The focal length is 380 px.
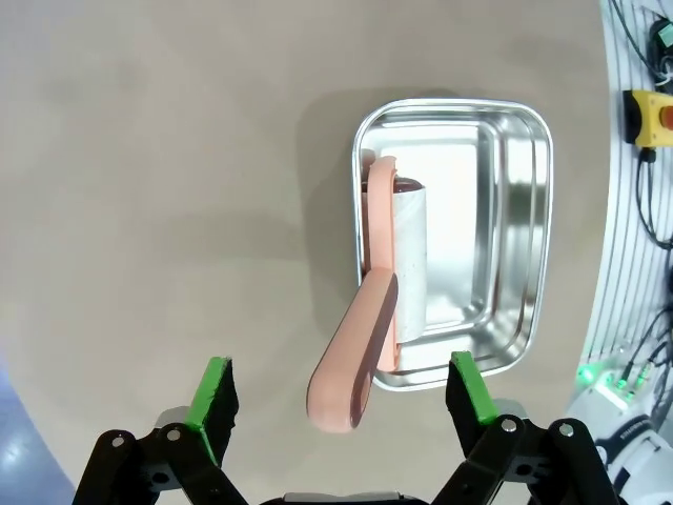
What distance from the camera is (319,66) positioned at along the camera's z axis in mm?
227

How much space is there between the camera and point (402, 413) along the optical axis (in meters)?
0.328

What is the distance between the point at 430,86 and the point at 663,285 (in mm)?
634

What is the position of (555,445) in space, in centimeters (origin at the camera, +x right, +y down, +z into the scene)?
(5.7, 4.9, 8.0)

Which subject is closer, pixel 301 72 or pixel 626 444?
pixel 301 72

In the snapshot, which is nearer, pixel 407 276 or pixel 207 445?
pixel 207 445

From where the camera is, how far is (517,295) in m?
0.260

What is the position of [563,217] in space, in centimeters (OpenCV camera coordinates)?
(19.3, -3.5, 28.4)

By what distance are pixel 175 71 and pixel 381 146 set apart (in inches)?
5.83

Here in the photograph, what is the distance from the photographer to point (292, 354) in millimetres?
292

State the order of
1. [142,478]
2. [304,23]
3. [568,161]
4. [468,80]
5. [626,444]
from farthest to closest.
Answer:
[626,444]
[568,161]
[468,80]
[304,23]
[142,478]

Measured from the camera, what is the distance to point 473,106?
0.194 m

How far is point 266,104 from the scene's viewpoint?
23.1cm

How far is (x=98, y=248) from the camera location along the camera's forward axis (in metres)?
0.246

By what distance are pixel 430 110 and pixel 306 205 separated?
0.339ft

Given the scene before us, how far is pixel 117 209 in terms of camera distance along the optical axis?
23.9 centimetres

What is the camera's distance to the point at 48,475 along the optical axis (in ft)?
5.218

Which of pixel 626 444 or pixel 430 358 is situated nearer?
pixel 430 358

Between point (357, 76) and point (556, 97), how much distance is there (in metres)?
0.163

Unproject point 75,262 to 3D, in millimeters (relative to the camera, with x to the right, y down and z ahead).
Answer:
(-200, 3, 247)

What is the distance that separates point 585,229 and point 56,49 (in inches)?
17.92

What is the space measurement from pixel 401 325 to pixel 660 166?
1.831 feet

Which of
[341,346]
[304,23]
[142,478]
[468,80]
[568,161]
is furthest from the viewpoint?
[568,161]
